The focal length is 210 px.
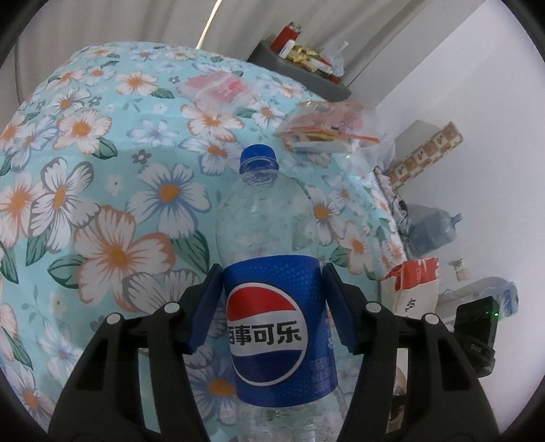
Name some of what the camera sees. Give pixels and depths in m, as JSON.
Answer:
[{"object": "floral worktop", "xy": [102, 204], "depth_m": 0.114}, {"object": "empty Pepsi bottle", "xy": [269, 245], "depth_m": 0.100}]

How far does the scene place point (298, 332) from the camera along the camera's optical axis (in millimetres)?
84

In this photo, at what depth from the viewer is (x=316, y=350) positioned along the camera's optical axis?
8.4 cm

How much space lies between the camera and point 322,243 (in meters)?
0.200

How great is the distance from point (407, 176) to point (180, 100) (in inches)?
61.48

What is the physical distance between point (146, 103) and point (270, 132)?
156 millimetres

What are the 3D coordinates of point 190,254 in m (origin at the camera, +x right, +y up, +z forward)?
(-0.058, -0.026, 0.136)

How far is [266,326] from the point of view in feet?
0.277

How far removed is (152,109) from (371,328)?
25.3cm

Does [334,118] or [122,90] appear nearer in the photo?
[122,90]

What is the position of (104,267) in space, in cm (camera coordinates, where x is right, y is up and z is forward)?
(-10.9, -3.2, 9.9)

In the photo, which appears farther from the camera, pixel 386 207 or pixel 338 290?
pixel 386 207

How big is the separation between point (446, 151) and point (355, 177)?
1.317m

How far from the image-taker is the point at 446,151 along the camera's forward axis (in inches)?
40.13

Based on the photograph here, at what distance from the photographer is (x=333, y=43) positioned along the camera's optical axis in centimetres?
89.0

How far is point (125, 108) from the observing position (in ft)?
0.512

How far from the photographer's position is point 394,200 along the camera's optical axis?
129.4cm

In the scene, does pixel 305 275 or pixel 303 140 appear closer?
pixel 305 275
